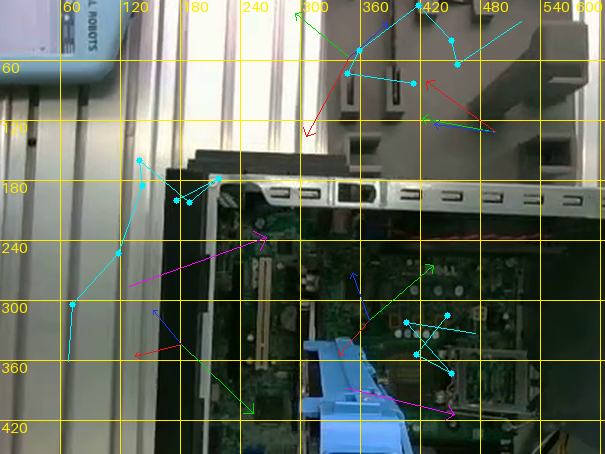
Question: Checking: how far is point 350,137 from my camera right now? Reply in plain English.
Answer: From the viewpoint of this photo, point 350,137 is 43.8 centimeters away.

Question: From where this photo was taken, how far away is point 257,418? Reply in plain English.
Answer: Looking through the camera, point 257,418 is about 44.3 centimeters away.

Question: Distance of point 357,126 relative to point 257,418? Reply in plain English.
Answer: Going straight from point 257,418 to point 357,126 covers 24.7 centimeters.

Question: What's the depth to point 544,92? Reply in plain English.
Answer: By my estimate, point 544,92 is 45.7 centimeters from the camera.

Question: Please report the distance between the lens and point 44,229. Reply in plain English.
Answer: The depth of point 44,229 is 47.4 centimeters.

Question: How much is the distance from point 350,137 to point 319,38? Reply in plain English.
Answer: A straight line from point 350,137 to point 319,38 would be 10.7 centimeters long.

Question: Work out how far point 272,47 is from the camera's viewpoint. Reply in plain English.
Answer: In this image, the depth of point 272,47 is roughly 49.0 centimeters.

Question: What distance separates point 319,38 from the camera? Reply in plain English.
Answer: Point 319,38 lies at roughly 49.0 centimeters from the camera.

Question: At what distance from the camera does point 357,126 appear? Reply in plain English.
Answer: The distance between the lens and point 357,126 is 47.6 centimeters.

